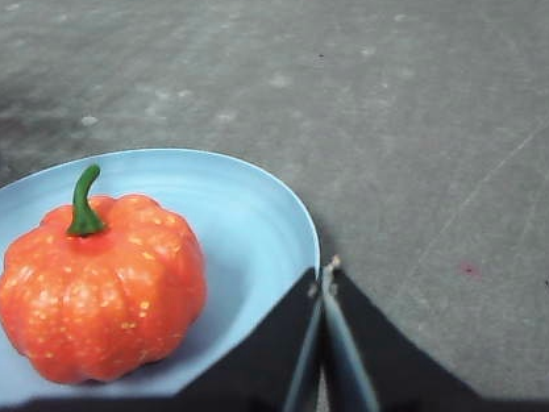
In this picture, how far from the camera is the pumpkin at (x=100, y=290)? Answer: Roughly 230 mm from the viewpoint.
In this picture, how far from the camera is pixel (x=46, y=50)? Answer: Roughly 559 mm from the viewpoint.
In this picture, how far from the camera is pixel (x=169, y=145)? Answer: Roughly 409 mm from the viewpoint.
In this picture, how far from the camera is pixel (x=404, y=3)? Answer: Roughly 580 mm from the viewpoint.
